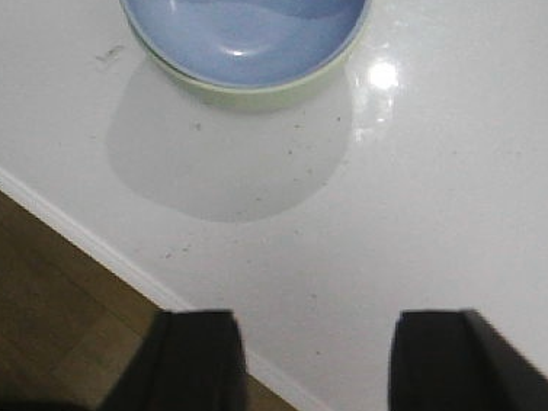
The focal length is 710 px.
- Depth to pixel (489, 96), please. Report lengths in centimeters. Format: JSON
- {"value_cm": 41.9}
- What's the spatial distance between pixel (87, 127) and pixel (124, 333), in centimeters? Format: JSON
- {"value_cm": 78.8}
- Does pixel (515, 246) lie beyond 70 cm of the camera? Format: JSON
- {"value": false}
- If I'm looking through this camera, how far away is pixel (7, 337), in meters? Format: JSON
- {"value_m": 1.157}
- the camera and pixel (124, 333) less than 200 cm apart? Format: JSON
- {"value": true}
